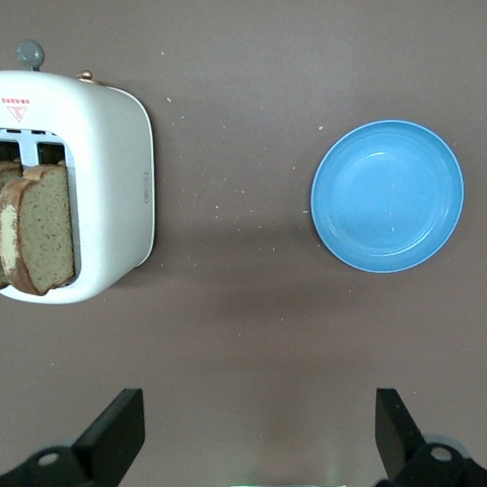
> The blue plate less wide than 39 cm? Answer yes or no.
Yes
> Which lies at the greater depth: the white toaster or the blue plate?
The blue plate
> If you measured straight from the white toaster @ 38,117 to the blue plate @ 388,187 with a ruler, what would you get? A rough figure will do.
40 cm
